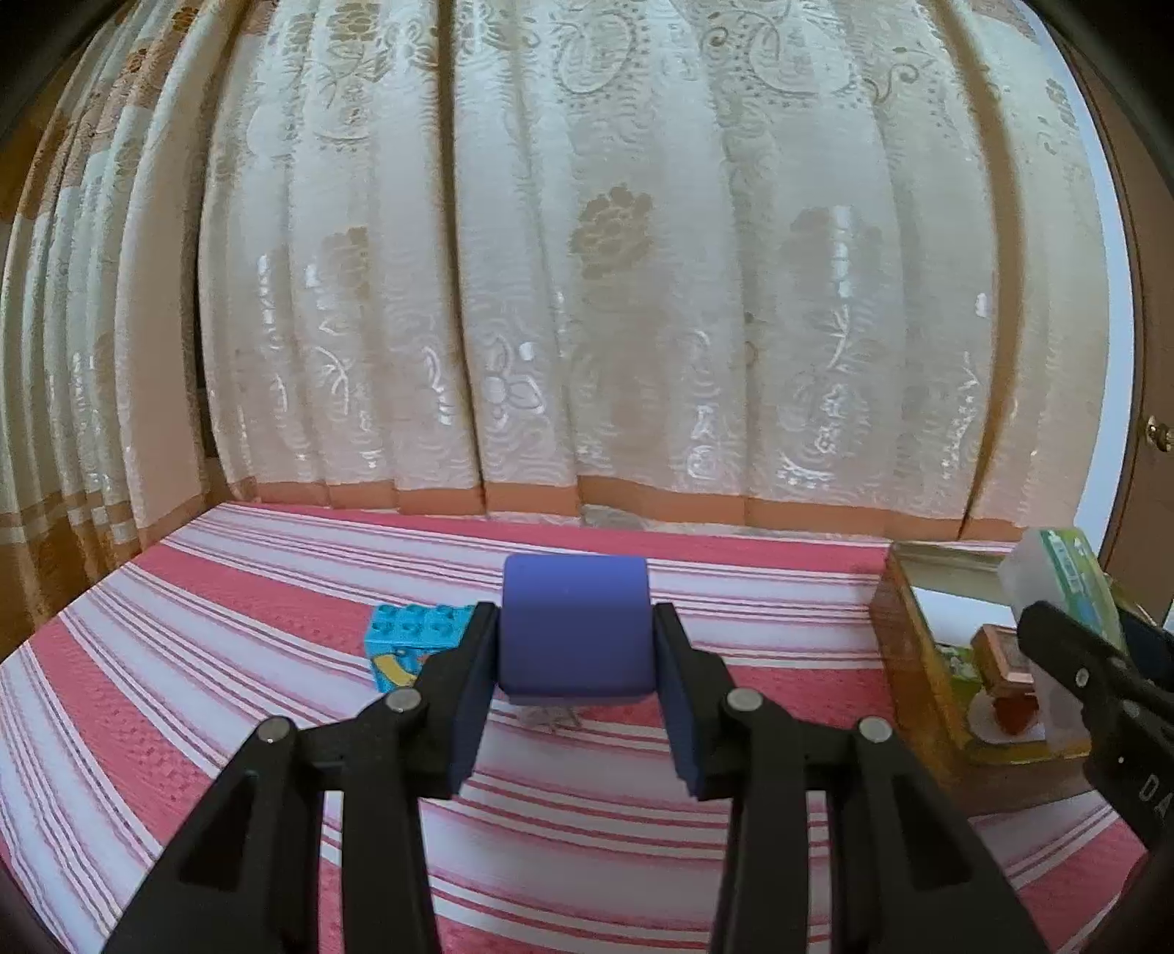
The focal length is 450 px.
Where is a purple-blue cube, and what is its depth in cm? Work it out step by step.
Position in the image: (577, 614)
Endpoints: (500, 628), (651, 628)
Apparent size = 651 − 500 = 151 px
Physical size ≈ 3.9 cm
Distance from the camera = focal length × physical size ÷ apparent size = 450 × 3.9 ÷ 151 = 11.6 cm
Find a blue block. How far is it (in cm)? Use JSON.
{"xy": [401, 637], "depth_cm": 20.5}
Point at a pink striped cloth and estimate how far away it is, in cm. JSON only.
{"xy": [572, 842], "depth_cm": 14.2}
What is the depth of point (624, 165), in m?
0.29
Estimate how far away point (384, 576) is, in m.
0.33
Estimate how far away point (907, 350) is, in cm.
31.5
